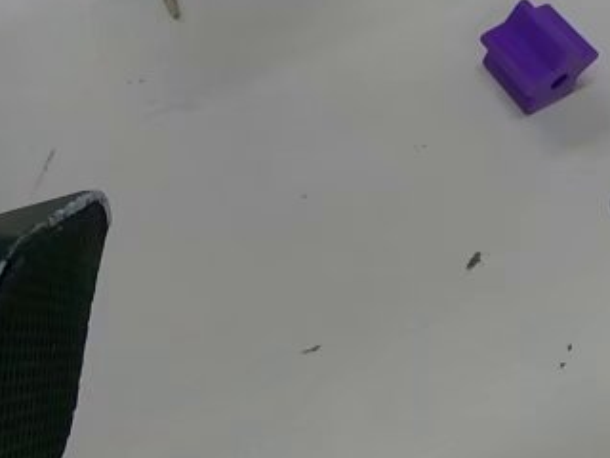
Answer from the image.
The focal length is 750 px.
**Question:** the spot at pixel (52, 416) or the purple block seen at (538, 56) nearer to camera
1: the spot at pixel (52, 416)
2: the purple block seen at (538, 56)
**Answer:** 1

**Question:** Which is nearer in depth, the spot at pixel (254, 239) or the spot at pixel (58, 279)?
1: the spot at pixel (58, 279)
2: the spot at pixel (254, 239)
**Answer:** 1

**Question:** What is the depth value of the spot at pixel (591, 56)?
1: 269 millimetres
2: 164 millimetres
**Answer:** 1

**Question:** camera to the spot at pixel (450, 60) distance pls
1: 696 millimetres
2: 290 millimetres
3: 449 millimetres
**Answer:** 2

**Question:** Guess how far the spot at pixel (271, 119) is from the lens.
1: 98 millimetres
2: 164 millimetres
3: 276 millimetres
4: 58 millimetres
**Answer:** 3

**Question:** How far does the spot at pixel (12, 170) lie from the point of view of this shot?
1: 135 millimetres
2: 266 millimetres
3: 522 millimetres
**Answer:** 2

